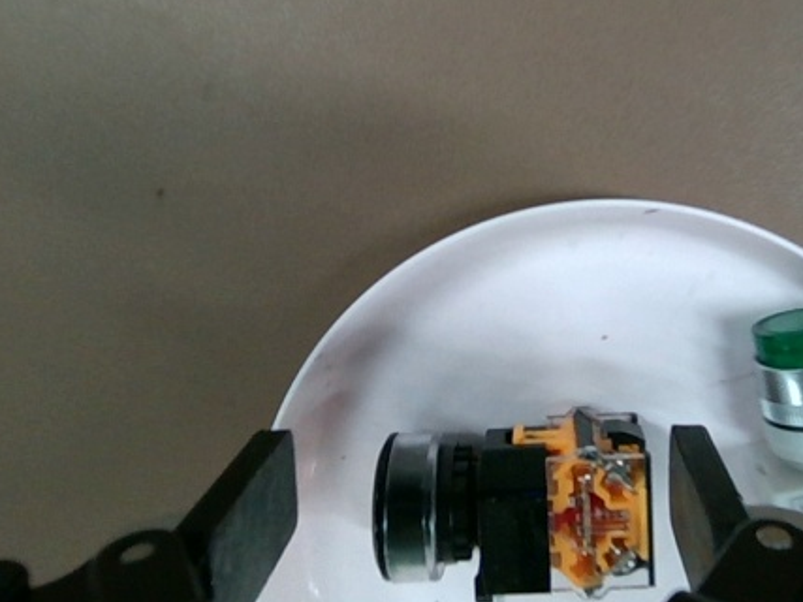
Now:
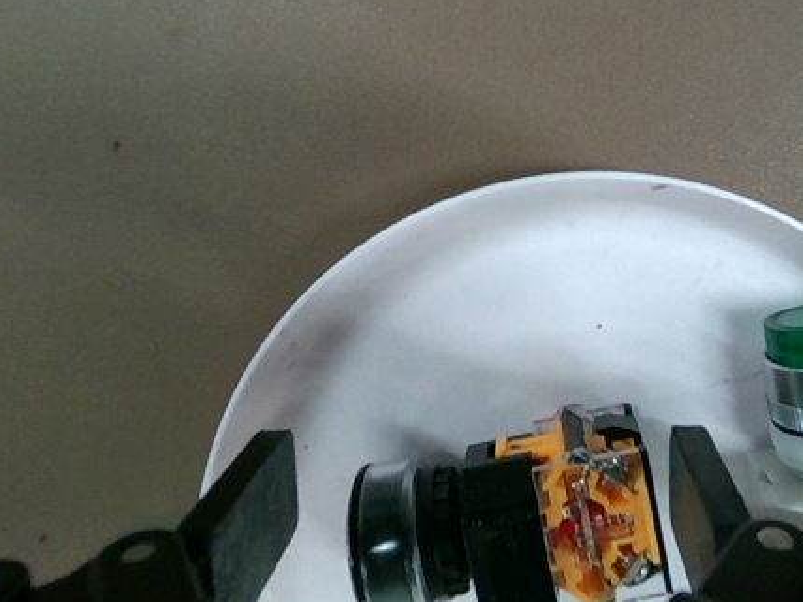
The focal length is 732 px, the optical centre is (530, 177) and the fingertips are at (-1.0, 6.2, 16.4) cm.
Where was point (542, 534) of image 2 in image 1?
[547, 517]
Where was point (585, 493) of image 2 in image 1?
[590, 487]
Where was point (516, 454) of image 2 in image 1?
[531, 443]
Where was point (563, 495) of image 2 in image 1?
[570, 486]
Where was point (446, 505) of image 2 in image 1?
[464, 479]
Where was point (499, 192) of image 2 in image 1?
[508, 222]
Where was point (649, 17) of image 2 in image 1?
[637, 54]
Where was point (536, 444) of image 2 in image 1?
[550, 437]
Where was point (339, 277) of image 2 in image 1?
[367, 304]
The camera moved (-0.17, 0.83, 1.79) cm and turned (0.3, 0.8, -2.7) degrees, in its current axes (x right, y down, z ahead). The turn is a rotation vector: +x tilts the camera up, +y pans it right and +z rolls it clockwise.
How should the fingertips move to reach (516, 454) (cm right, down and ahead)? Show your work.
Match in image 1: (531, 443)
Lens distortion: small
With the camera's turn undone = (531, 443) rotated by (-0.3, -0.8, 2.7) degrees = (508, 447)
Parallax in x = 508 - 516 = -8 px, too small to triangulate
Estimated depth ~ 16.0 cm
Right of the camera = (x - centre x) * depth / focal length = (516 - 530) * 16.0 / 732 = -0.3 cm
Down from the camera = (y - centre y) * depth / focal length = (454 - 177) * 16.0 / 732 = 6.1 cm
From the fingertips = (right, down, depth) - fingertips = (-0.3, 6.1, 16.0) - (-1.0, 6.2, 16.4) = (0.7, -0.1, -0.4) cm
Between the fingers? yes
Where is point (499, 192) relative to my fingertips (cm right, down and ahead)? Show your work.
Match in image 1: (508, 222)
Lens distortion: small
With the camera's turn undone = (508, 222) rotated by (-0.3, -0.8, 2.7) degrees = (496, 225)
Parallax in y = 225 - 192 = 33 px
Pixels from centre = 225 - 177 = 48 px
Depth = (focal length * move down - pixels from centre * move ahead) / parallax = (732 * 0.83 - 48 * 1.79) / 33 = (607.56 - 85.92) / 33 = 521.64 / 33 = 15.8 cm
Right of the camera = (x - centre x) * depth / focal length = (499 - 530) * 15.8 / 732 = -0.7 cm
Down from the camera = (y - centre y) * depth / focal length = (192 - 177) * 15.8 / 732 = 0.3 cm
From the fingertips = (right, down, depth) - fingertips = (-0.7, 0.3, 15.8) - (-1.0, 6.2, 16.4) = (0.3, -5.9, -0.6) cm
Between the fingers? no
